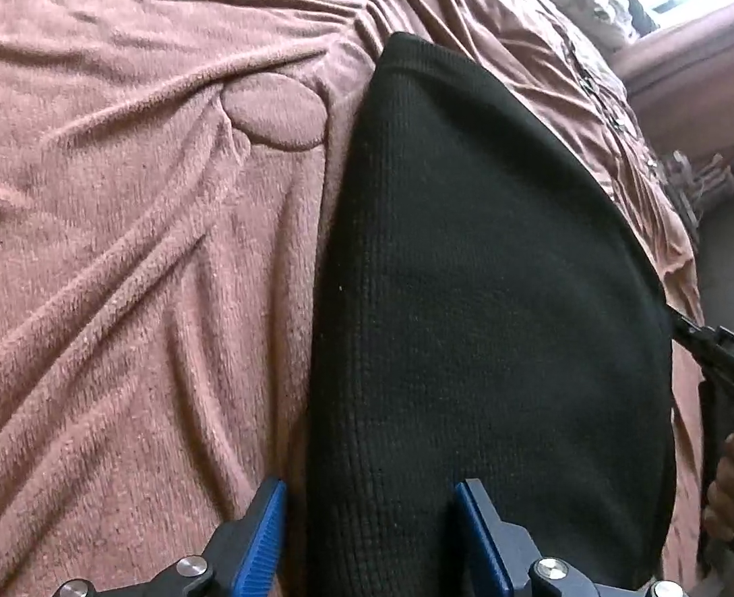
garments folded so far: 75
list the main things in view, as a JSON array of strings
["black ribbed fabric item", "pink plush blanket", "gripper fingers with blue pads", "part of a hand"]
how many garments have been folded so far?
75 garments
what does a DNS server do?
It translates domain names into IP addresses so computers can find each other.
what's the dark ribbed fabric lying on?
A pink plush blanket
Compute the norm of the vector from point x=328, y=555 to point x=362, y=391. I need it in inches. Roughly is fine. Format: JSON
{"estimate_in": 2}
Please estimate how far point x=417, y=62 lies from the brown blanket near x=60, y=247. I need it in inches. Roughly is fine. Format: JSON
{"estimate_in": 7}
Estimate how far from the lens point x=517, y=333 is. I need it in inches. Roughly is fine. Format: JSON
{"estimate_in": 6}
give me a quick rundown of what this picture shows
A black ribbed fabric item is spread over a wrinkled pink plush blanket, with gripper fingers with blue pads at the bottom and part of a hand at the right edge.
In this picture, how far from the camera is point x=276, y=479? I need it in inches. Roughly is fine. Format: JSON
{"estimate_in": 4}
